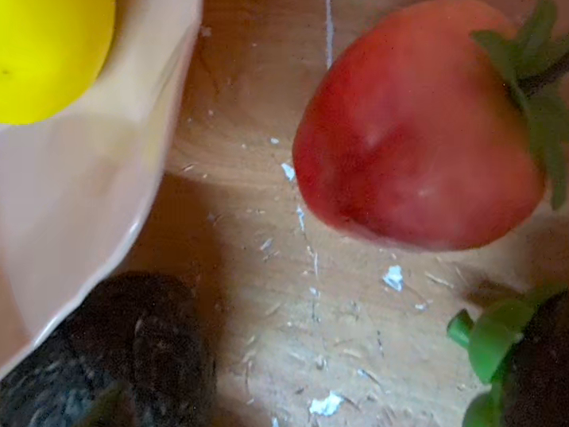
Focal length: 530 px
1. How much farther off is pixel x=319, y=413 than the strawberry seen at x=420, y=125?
Approx. 70 mm
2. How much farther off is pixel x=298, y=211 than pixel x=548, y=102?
Approx. 64 mm
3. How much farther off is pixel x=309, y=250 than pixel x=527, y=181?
Approx. 64 mm
